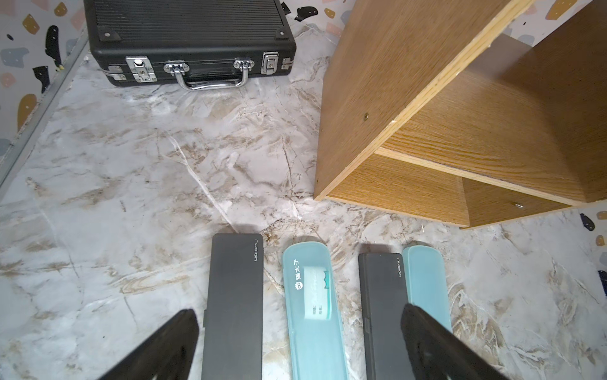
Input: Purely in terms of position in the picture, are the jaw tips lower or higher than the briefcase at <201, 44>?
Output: lower
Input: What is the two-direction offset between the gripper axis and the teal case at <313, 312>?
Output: right: 0.7 in, down: 7.0 in
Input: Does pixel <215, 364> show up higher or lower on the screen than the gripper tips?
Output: lower
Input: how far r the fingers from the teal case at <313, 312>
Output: about 8.8 in
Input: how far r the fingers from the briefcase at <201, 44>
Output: about 14.9 in
